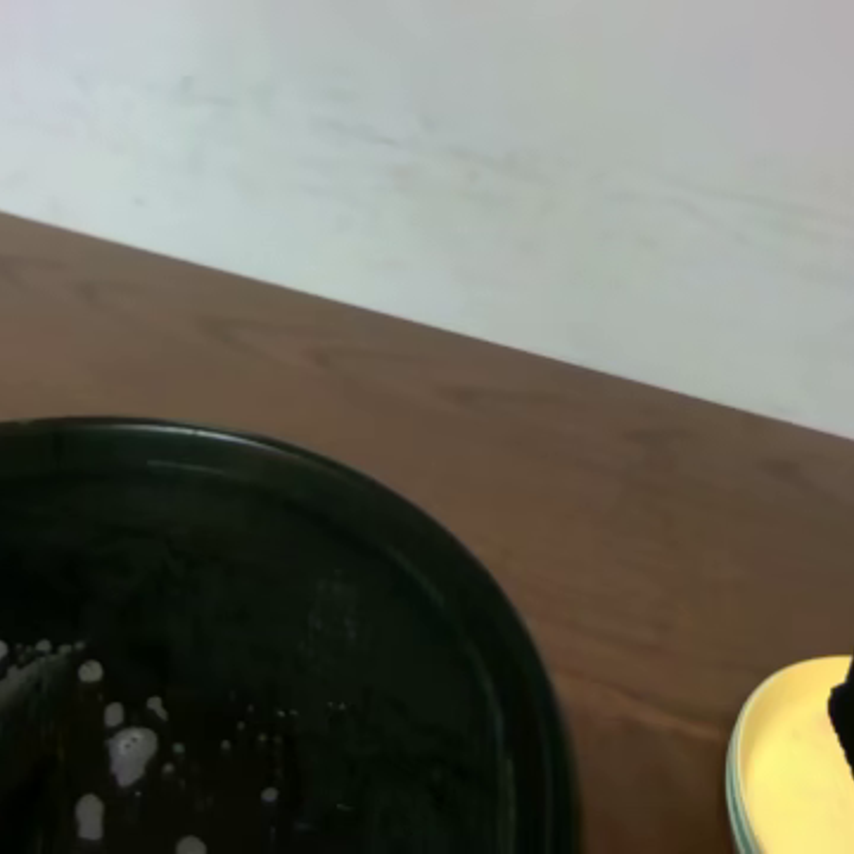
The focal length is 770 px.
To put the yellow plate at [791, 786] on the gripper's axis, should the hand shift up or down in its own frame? Down
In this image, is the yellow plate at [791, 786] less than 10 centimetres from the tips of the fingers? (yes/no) No
